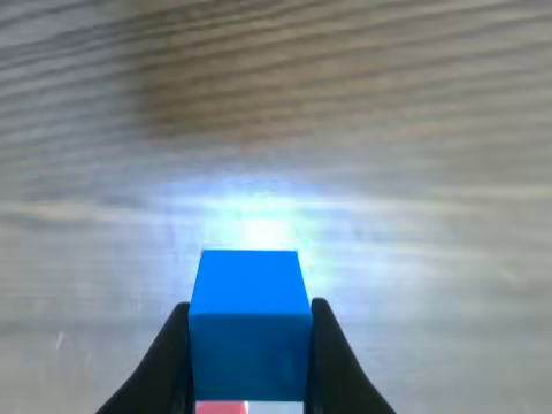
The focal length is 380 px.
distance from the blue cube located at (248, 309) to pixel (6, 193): 18 cm.
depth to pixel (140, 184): 19 cm.
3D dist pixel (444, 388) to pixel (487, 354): 3 cm.
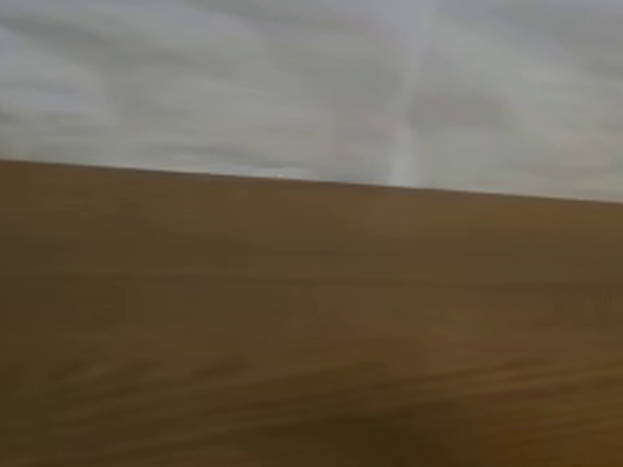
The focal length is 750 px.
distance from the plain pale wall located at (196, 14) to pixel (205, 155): 11 cm.
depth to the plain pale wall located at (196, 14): 58 cm.
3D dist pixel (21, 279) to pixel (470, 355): 28 cm.
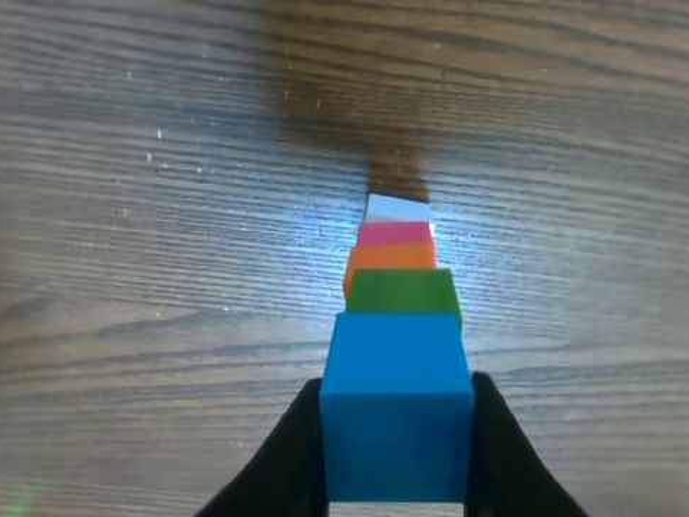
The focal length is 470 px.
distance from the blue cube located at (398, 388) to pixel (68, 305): 20 cm.
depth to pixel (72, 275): 22 cm.
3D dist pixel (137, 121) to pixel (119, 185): 3 cm.
